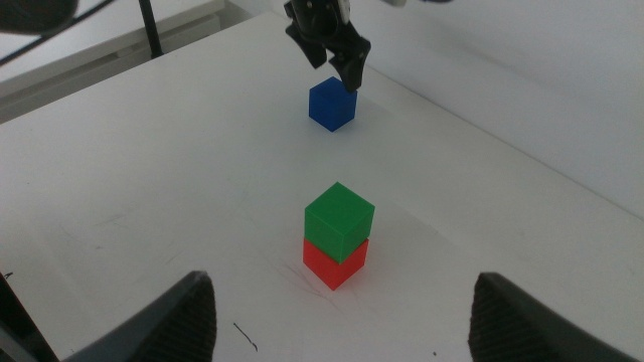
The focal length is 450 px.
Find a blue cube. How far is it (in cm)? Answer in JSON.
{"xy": [332, 101], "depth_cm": 63.3}
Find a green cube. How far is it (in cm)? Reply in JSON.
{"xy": [338, 215], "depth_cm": 43.7}
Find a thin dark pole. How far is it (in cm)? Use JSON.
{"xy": [146, 14], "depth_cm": 77.2}
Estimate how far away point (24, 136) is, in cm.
63.7
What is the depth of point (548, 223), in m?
0.58
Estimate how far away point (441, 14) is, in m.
0.64
